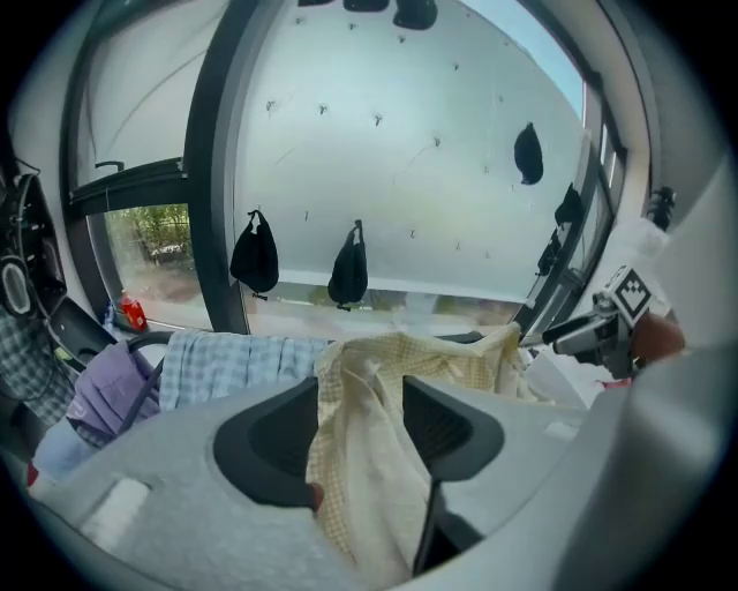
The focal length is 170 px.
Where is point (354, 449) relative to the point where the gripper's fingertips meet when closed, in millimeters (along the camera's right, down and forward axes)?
(-18, 91, 20)

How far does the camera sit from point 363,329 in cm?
81.1

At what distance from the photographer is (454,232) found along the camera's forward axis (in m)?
0.594

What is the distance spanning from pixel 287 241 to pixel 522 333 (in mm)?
1510

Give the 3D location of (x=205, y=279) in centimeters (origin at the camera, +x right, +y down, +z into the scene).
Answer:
(-47.7, -4.1, 41.6)

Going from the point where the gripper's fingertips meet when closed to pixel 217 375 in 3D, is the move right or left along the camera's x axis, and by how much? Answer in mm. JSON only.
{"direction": "left", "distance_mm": 199}

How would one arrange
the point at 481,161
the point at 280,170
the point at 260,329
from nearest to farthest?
the point at 280,170, the point at 481,161, the point at 260,329

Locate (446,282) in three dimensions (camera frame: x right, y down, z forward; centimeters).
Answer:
(35.3, -4.9, 71.5)

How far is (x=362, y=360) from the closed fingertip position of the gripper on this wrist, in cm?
9.0

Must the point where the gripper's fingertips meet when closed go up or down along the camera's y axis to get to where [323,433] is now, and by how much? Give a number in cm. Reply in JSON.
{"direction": "down", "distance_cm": 8.0}

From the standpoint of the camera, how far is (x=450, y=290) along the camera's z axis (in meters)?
0.741

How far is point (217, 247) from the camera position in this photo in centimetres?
39.6

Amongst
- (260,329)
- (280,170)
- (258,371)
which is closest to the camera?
(258,371)

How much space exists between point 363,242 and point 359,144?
0.966ft

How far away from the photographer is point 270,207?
0.448m

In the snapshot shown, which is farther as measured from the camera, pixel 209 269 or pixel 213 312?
pixel 213 312

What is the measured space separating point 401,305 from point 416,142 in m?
0.621

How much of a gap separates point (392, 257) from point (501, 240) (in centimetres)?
51.9

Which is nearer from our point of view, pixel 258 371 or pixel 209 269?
pixel 258 371

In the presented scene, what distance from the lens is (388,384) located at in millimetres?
186

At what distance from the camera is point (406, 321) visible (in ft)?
2.762

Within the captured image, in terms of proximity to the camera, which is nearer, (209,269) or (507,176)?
(209,269)

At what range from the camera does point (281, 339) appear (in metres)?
0.230

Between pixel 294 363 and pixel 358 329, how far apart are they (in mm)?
604

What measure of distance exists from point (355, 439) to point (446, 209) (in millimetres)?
661

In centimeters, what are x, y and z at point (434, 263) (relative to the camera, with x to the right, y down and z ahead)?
(27.1, -11.7, 65.5)

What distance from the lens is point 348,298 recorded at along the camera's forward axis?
0.586m
